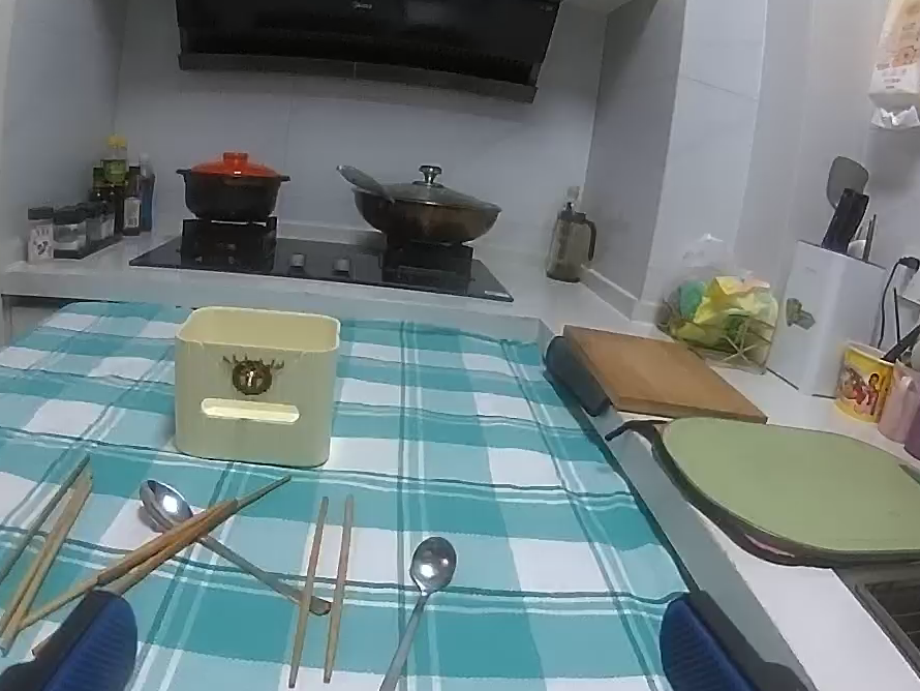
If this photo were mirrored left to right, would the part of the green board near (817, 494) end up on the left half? Yes.
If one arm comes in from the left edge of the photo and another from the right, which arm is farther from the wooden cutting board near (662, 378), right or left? Left.
